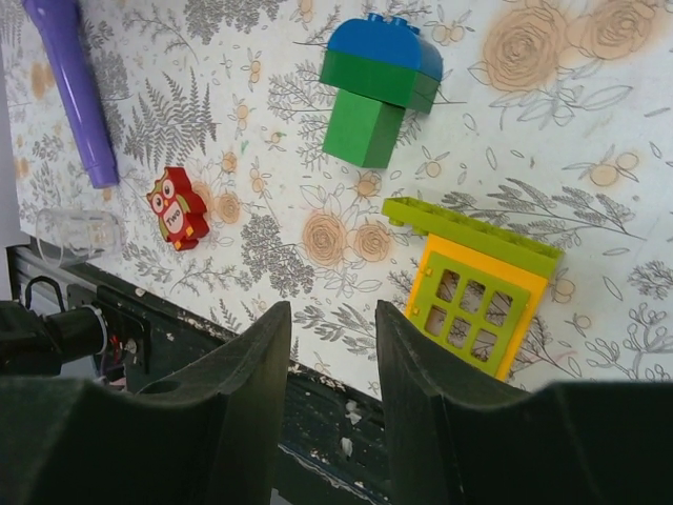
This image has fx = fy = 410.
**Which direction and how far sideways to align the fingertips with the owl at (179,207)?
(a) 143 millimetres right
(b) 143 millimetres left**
b

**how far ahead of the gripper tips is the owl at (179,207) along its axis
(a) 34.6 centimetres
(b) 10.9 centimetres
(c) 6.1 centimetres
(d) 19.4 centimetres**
d

